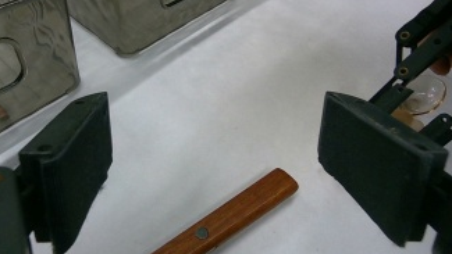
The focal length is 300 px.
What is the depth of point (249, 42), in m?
0.26
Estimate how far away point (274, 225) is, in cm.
16.0
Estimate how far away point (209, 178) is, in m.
0.17
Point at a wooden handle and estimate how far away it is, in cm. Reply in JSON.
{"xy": [274, 188], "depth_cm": 16.3}
